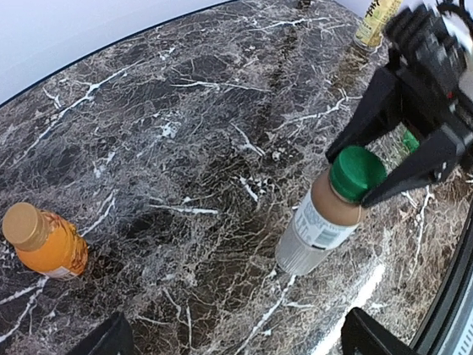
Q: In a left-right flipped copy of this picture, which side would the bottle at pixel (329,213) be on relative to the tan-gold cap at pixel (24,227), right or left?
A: Left
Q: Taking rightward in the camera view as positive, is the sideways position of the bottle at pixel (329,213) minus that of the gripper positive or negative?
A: Positive
